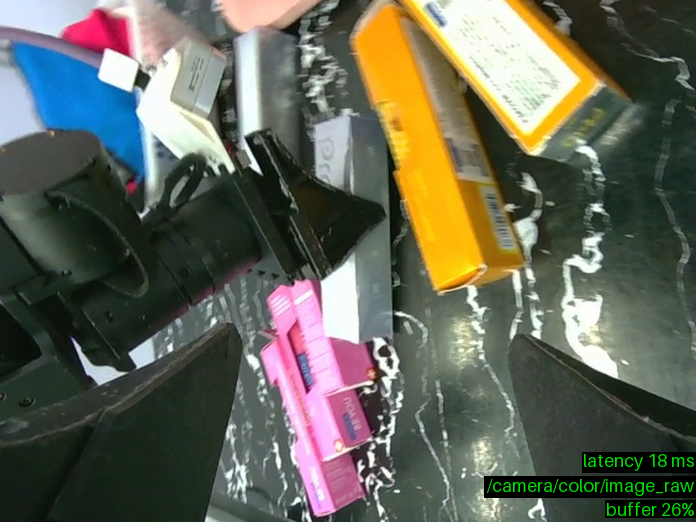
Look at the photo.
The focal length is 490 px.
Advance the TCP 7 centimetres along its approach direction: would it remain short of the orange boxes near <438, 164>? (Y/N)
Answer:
Y.
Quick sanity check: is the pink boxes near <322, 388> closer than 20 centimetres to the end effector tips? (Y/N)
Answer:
N.
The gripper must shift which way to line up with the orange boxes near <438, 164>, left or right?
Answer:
Right.
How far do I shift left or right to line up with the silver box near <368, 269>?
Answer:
0.3 centimetres to the left.
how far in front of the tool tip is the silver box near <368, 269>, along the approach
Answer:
About 16.1 centimetres.
